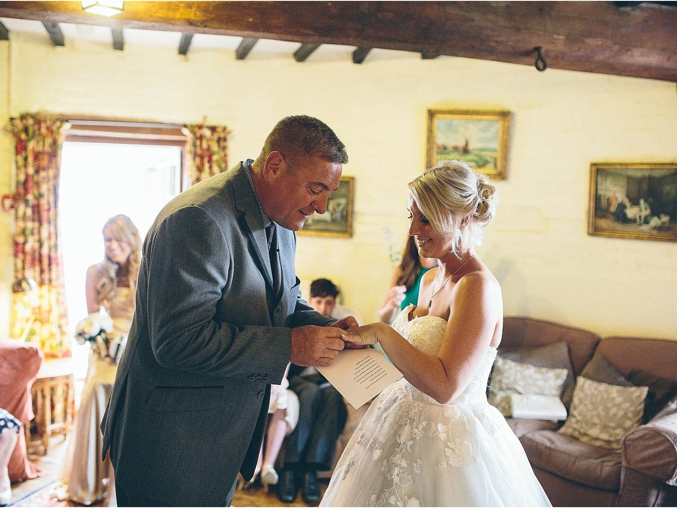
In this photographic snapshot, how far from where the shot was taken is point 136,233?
3.82m

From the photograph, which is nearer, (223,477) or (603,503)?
(223,477)

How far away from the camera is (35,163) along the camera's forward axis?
4.84 metres

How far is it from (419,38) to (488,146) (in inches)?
64.3

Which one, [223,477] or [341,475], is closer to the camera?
[223,477]

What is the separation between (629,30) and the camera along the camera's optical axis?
385 centimetres

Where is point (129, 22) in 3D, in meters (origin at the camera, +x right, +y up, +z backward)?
(-1.27, 1.40, -3.39)

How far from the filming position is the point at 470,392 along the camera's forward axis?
2046 millimetres

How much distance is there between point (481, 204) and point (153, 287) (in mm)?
1212

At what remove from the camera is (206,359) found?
59.8 inches

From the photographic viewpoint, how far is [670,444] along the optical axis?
3.11 metres

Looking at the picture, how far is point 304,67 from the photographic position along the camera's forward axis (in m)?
5.18

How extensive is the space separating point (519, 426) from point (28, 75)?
491 centimetres

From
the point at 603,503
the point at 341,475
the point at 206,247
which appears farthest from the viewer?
the point at 603,503

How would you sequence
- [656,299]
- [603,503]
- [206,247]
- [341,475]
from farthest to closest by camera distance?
[656,299], [603,503], [341,475], [206,247]

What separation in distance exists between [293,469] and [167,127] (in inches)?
125

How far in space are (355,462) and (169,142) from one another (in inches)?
157

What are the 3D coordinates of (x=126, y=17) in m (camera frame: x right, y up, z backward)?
(-1.26, 1.40, -3.31)

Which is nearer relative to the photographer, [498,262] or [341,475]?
[341,475]

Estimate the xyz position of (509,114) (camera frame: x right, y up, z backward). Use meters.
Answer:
(1.47, 1.20, -4.89)

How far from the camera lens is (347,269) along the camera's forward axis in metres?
5.24

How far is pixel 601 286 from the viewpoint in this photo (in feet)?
15.5

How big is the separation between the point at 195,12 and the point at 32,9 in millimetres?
939
